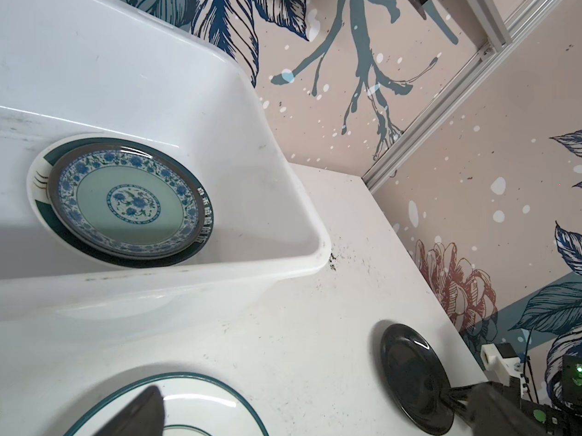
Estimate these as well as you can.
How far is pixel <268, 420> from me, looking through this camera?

31.6 centimetres

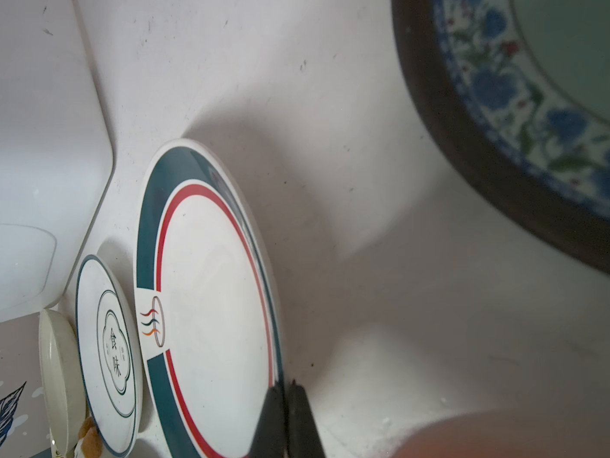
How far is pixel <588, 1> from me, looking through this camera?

7.0 centimetres

